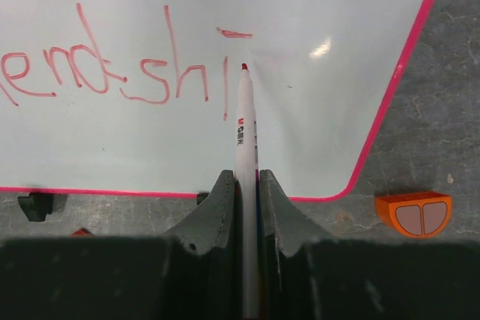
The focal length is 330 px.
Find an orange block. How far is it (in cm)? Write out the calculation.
Pixel: (415, 213)
Opposite edges: (382, 219), (450, 212)
Size in pixels = √((450 - 382)² + (219 - 212)²) = 68 px
Actual size ≈ 6.4 cm
Depth = focal length · actual size / size in pixels = 330 · 6.4 / 68 = 31.1 cm
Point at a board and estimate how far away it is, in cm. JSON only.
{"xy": [92, 46], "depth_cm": 18.5}
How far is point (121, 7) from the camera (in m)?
0.168
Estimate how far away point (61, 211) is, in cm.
31.2
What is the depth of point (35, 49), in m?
0.188
